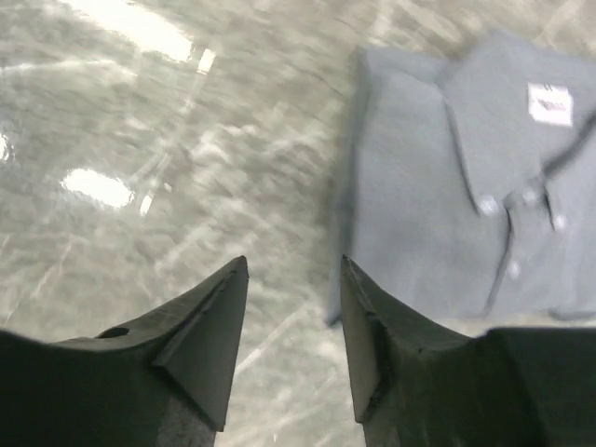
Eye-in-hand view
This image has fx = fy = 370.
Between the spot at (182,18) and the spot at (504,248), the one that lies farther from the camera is the spot at (504,248).
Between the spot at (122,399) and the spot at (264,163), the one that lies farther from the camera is the spot at (264,163).
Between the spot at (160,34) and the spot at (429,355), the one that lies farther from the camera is the spot at (160,34).
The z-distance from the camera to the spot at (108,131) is nine inches.
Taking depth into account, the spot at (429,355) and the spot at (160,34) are nine inches apart.
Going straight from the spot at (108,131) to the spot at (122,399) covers eight inches.
